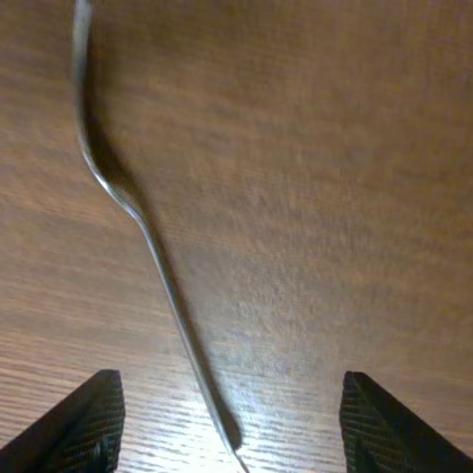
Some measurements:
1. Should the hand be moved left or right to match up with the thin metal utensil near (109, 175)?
left
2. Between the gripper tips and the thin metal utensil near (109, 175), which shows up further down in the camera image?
the gripper tips
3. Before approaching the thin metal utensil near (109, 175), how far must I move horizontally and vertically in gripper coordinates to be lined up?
left 0.046 metres and up 0.024 metres
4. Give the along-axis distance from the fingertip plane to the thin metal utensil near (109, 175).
0.086 metres
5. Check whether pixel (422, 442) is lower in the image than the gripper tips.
yes
